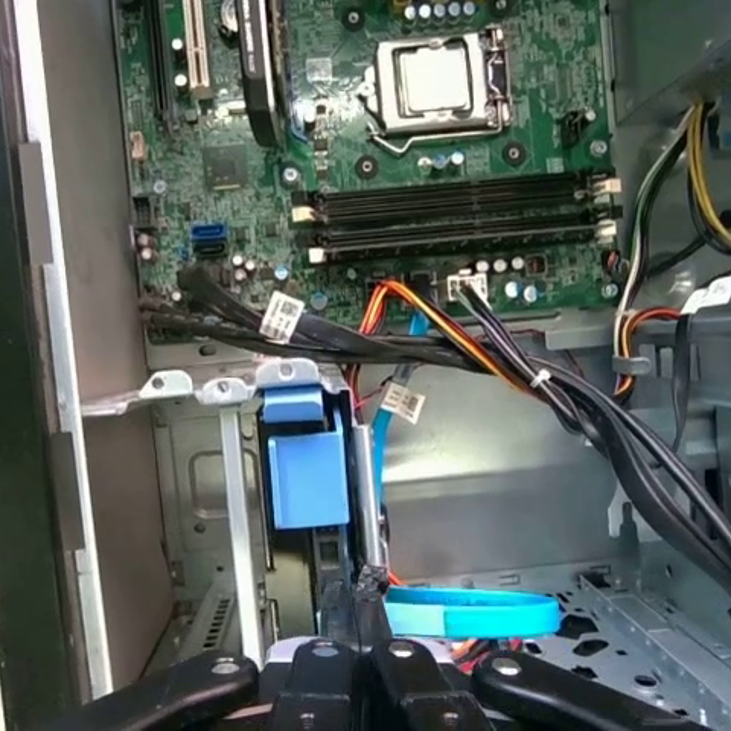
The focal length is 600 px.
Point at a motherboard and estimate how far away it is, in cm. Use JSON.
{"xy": [323, 148], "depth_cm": 30.4}
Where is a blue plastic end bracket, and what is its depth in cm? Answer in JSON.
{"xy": [425, 612], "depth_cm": 16.6}
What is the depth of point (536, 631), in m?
0.169
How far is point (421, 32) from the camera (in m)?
0.303
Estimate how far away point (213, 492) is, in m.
0.326
